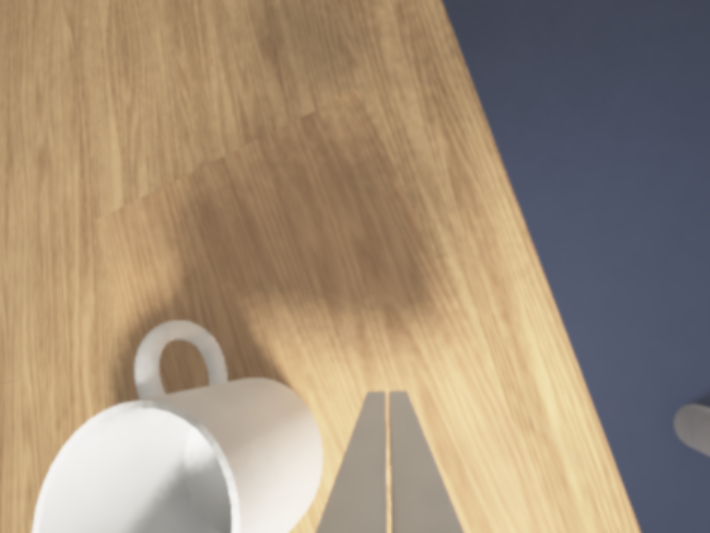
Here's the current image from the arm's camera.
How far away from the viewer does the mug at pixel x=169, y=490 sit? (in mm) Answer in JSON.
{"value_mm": 240}
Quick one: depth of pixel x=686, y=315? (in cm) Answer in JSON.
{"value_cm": 82.7}
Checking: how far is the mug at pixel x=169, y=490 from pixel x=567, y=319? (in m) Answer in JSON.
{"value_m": 0.893}
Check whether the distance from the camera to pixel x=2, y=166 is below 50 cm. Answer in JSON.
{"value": true}
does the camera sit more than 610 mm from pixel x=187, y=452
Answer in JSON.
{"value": false}
